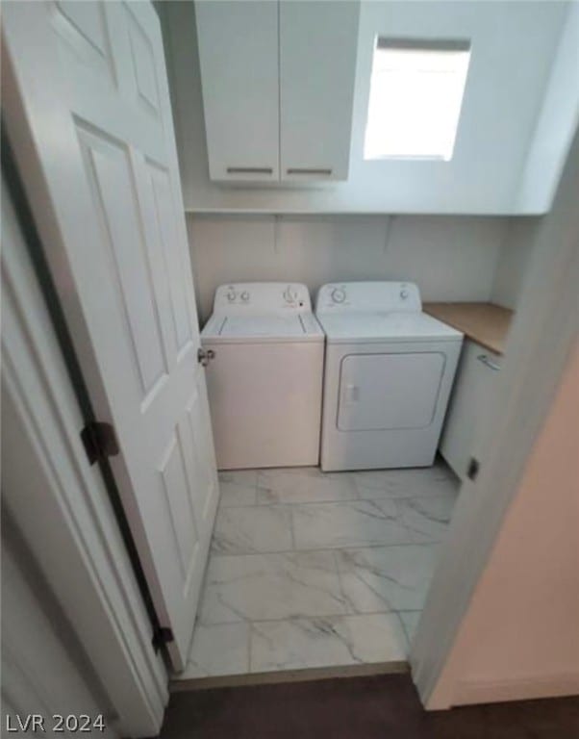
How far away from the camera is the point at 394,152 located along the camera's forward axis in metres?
2.10

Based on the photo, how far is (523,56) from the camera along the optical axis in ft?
6.25

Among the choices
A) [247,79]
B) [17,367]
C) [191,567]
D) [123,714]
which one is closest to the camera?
[17,367]

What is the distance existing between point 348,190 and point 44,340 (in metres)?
2.05

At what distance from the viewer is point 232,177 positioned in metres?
1.79

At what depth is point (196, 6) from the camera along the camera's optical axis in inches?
58.4

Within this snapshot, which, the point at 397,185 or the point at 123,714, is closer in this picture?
the point at 123,714

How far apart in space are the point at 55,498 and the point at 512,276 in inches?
107

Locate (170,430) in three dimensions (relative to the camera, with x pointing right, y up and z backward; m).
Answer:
(-0.39, -0.20, -1.10)

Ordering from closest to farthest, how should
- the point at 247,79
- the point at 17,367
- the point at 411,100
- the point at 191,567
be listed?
1. the point at 17,367
2. the point at 191,567
3. the point at 247,79
4. the point at 411,100

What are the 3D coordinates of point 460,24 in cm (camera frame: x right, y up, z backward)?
(94, 191, -183)

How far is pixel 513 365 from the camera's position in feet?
2.18

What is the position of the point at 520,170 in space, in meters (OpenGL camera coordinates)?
(1.48, 1.27, -2.12)

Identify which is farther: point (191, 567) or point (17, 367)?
point (191, 567)

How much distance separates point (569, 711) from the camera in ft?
3.70

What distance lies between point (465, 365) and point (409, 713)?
5.09 feet

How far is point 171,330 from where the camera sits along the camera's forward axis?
1124 millimetres

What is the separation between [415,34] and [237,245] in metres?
1.52

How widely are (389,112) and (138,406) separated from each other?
2264mm

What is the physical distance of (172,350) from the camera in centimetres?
112

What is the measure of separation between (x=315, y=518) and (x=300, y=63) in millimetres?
2293

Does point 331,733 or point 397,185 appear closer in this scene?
point 331,733

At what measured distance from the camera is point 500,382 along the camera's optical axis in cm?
70
